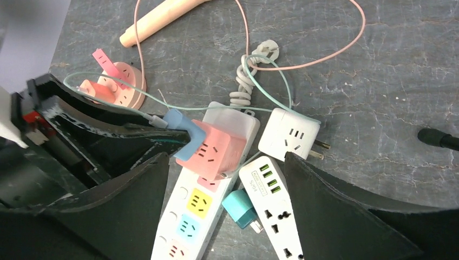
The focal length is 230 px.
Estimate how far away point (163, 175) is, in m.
0.14
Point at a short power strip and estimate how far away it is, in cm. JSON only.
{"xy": [191, 214], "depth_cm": 34.1}
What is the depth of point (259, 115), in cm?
35.0
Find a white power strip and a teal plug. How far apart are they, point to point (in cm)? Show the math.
White power strip: at (262, 177), depth ≈ 30.7 cm
Teal plug: at (236, 203), depth ≈ 30.6 cm
Offset across the image ≈ 4.8 cm
Depth offset = 30.7 - 30.6 = 0.1 cm
Distance = √(offset across the image² + depth offset²) = √(4.8² + 0.1²) = 4.8 cm
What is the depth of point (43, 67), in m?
0.58
